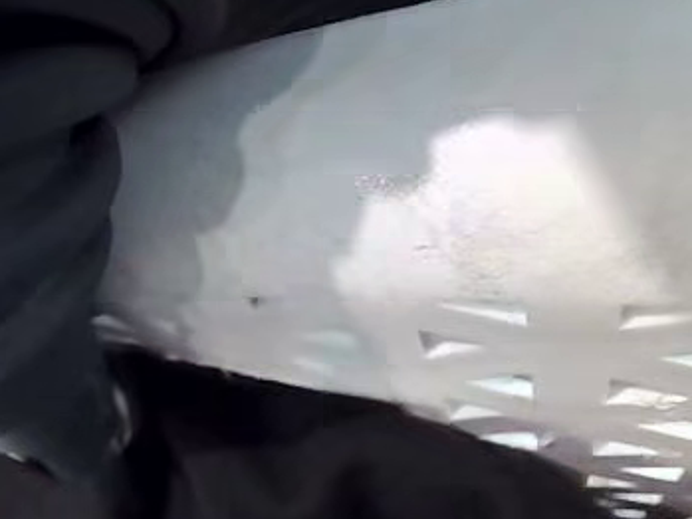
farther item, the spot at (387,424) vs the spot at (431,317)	spot at (387,424)
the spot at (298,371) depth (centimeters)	9.2
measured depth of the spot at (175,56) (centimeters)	6.4
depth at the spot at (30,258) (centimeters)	5.6
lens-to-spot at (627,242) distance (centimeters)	6.5
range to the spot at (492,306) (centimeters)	7.4
